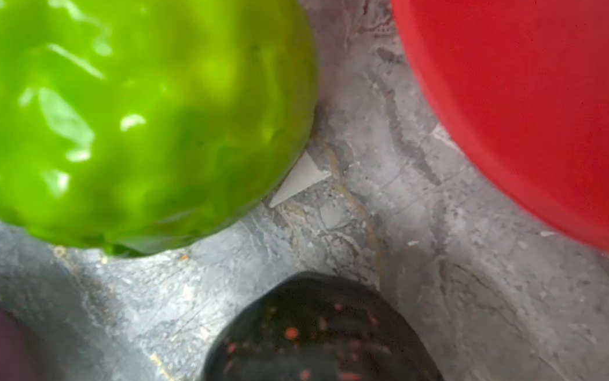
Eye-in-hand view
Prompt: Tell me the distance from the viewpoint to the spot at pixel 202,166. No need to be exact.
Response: roughly 6 cm

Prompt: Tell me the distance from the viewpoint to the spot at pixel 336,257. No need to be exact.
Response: roughly 12 cm

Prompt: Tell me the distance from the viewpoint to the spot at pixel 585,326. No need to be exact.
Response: roughly 11 cm

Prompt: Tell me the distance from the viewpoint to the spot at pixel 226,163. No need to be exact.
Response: roughly 7 cm

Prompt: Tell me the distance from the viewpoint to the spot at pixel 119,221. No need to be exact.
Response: roughly 7 cm

